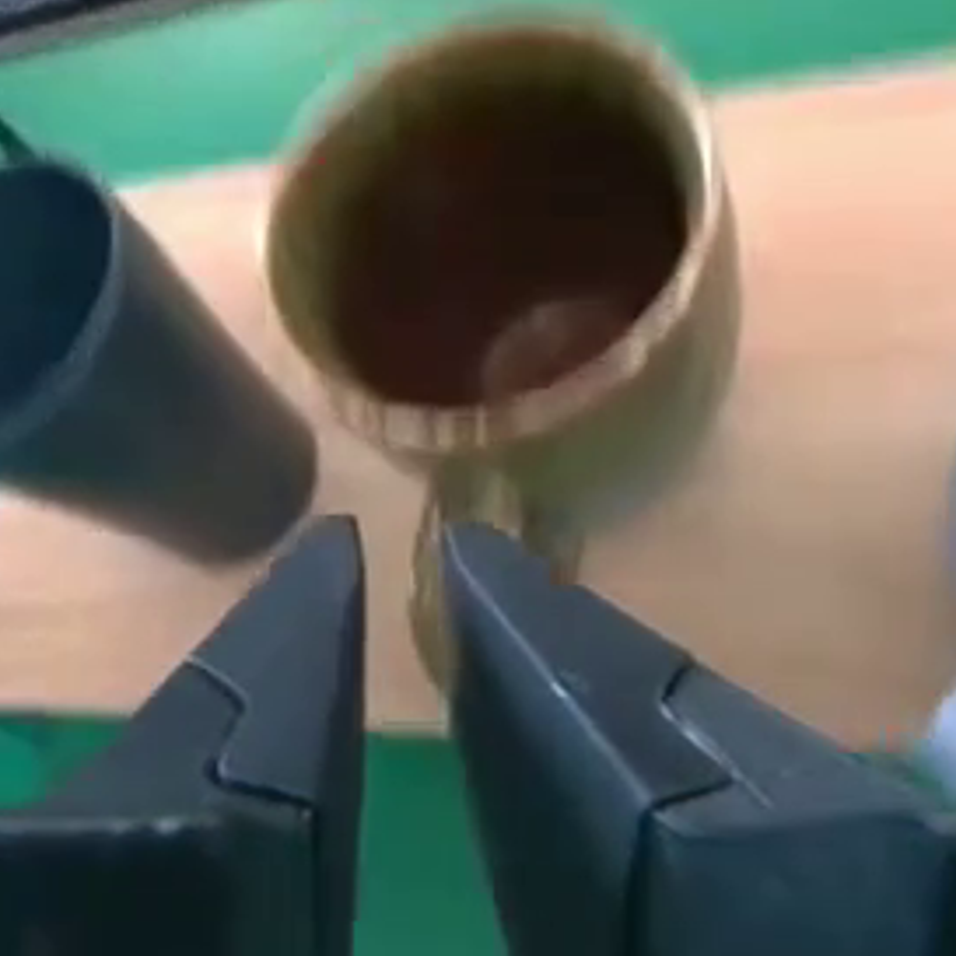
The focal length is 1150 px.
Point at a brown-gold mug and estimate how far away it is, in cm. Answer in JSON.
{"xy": [502, 239], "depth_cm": 30.5}
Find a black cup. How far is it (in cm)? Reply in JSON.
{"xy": [103, 379], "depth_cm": 25.0}
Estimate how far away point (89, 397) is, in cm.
25.0
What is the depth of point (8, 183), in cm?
28.5
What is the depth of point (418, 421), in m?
0.23
